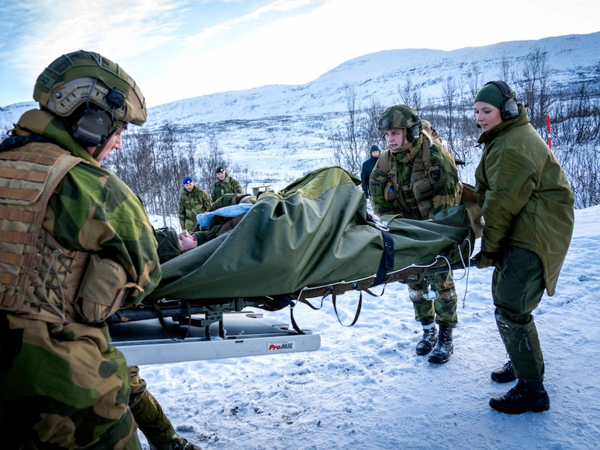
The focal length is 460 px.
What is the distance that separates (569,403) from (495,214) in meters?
1.56

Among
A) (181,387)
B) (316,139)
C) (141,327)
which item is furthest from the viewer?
(316,139)

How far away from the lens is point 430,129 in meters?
4.79

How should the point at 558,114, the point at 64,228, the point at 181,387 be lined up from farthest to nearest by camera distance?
the point at 558,114 > the point at 181,387 > the point at 64,228

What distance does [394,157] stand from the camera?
464 centimetres

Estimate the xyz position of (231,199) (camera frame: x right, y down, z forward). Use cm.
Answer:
(-55, -21, 366)

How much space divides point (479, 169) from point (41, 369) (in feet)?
10.3

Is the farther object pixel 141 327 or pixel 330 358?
pixel 330 358

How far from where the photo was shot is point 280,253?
2648 mm

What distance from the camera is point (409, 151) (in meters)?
4.46

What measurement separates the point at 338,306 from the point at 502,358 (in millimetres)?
2401

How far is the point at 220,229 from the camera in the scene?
3.24m

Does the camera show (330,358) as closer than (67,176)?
No

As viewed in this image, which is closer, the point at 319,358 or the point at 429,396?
the point at 429,396

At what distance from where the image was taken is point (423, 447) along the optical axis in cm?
320

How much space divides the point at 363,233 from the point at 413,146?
5.61 feet

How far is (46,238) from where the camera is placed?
1.80m

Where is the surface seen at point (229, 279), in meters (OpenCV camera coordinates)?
(-0.40, 0.31, 2.61)

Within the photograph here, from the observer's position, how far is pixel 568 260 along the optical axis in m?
6.35

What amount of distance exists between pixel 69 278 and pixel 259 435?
2217mm

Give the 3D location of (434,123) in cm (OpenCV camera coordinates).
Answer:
(894, -675, 3025)

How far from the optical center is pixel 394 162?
15.4ft

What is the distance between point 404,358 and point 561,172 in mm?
2267
